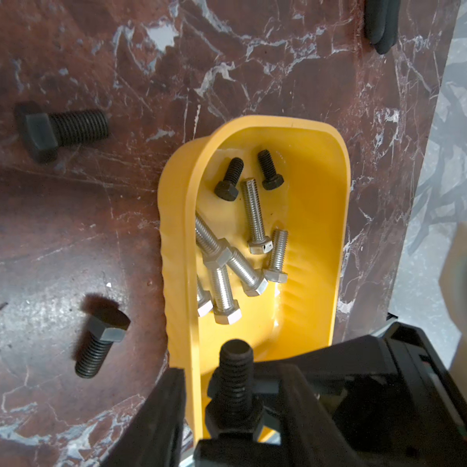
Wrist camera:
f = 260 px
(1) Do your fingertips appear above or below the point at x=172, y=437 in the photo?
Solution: above
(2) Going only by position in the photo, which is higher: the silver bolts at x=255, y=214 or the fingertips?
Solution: the silver bolts at x=255, y=214
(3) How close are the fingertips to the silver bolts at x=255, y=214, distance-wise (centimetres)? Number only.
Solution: 15.6
